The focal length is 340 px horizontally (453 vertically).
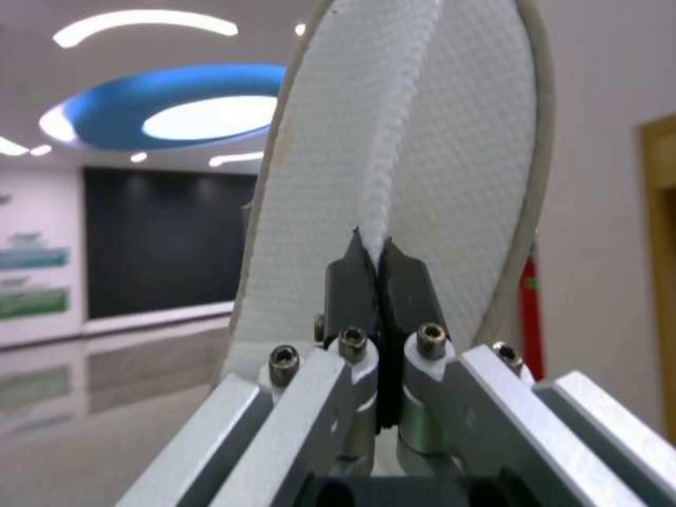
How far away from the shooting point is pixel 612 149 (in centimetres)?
118.1

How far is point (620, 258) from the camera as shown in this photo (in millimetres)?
1189

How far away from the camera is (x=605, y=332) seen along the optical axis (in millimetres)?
1233

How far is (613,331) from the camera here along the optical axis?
3.972 feet

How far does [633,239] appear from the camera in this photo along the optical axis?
45.49 inches

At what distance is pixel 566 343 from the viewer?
134.8 cm

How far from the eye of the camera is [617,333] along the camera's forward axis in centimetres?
120.2
